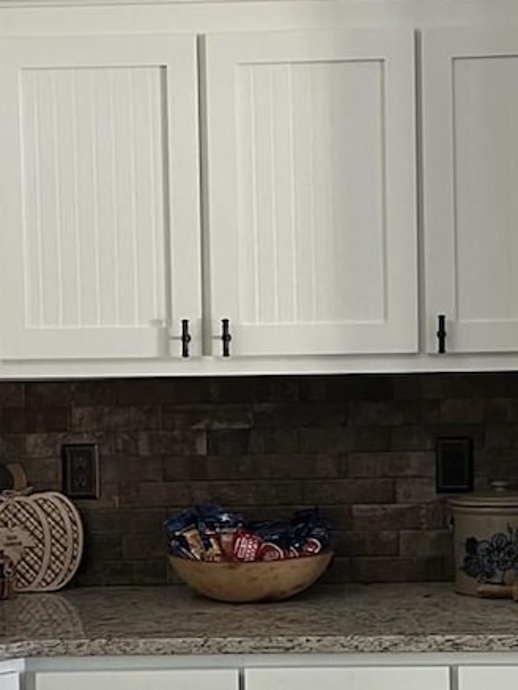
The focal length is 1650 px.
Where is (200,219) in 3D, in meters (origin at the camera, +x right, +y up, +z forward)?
(-0.11, 0.24, 3.21)

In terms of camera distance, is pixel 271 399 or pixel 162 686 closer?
pixel 162 686

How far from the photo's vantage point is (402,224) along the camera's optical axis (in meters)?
3.18

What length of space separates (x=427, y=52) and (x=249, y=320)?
61cm

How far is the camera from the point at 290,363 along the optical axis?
3215 millimetres

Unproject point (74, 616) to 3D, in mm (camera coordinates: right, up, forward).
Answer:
(-355, -523, 3178)

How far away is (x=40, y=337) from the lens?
3.25m

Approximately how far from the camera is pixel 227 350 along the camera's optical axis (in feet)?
10.5

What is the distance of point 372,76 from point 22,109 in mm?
680

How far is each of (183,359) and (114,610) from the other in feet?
1.68

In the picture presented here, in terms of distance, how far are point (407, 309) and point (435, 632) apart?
626 millimetres

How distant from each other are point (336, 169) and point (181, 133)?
31 cm

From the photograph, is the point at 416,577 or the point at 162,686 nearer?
the point at 162,686

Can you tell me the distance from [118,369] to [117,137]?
450 millimetres

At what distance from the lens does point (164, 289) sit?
3.23 meters

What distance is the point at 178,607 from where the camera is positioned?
3.27m

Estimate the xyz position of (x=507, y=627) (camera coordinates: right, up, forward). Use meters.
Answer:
(0.45, -0.51, 2.99)

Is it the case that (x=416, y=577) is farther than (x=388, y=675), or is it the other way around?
(x=416, y=577)

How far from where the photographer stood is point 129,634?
3015 mm

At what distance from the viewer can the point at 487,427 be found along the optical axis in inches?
139

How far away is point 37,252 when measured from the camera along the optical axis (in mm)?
3242
